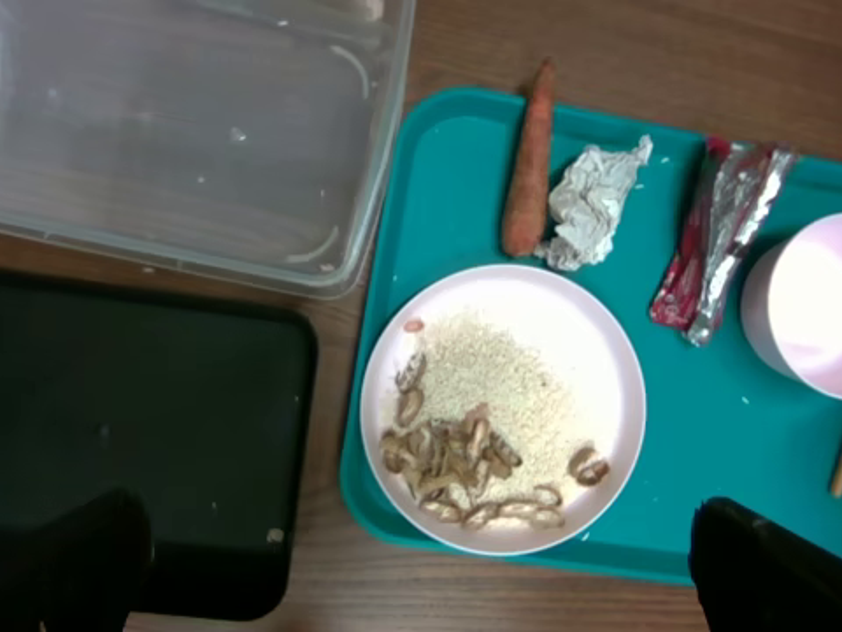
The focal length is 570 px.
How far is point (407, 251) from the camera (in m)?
0.383
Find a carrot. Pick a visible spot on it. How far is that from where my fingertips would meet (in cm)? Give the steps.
Where the fingertips would meet: pixel (416, 519), depth ≈ 9.5 cm
Carrot: pixel (523, 216), depth ≈ 36.3 cm
Forward = object depth - fingertip depth = 36.3 - 9.5 = 26.8 cm
Right of the fingertips ≈ 6.5 cm
Down from the fingertips ≈ -9.8 cm
Straight-line distance = √(forward² + right² + down²) = √(26.8² + 6.5² + (-9.8)²) = 29.3 cm
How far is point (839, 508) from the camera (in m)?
0.406
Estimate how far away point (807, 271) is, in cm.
39.5
